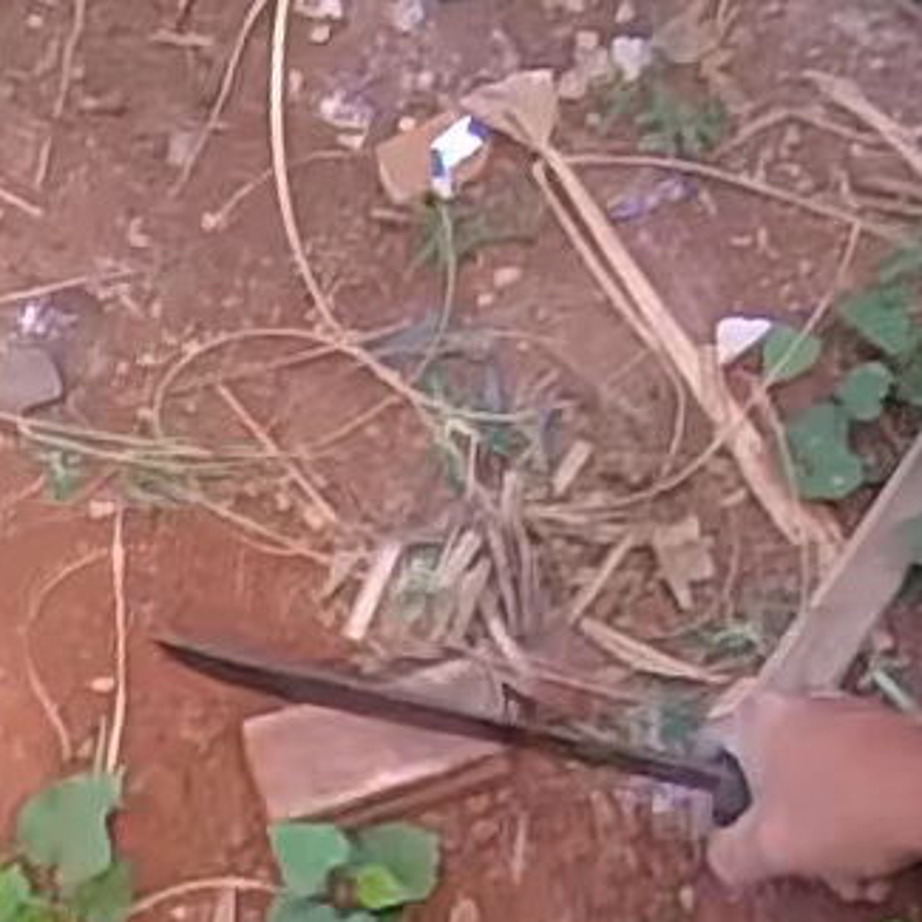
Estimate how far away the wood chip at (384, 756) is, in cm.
79.0
